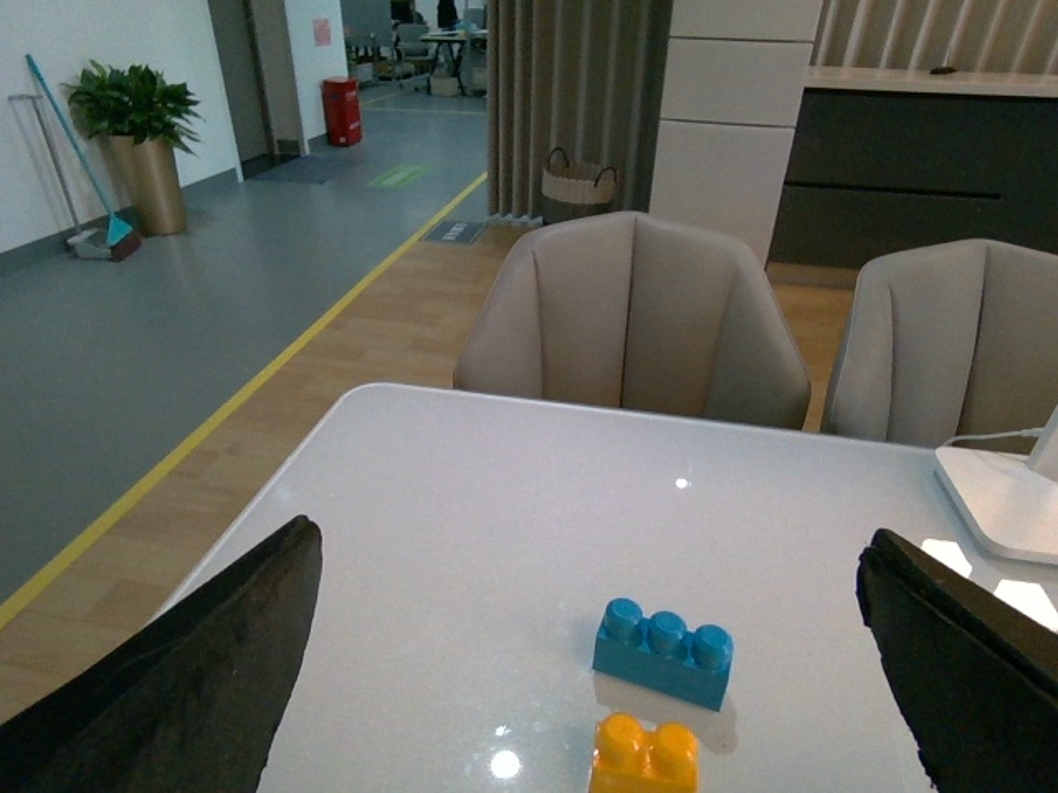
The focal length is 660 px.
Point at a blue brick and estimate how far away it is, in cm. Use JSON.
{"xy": [663, 656], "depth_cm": 44.9}
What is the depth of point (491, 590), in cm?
56.3
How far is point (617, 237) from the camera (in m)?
0.837
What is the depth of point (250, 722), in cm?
8.0
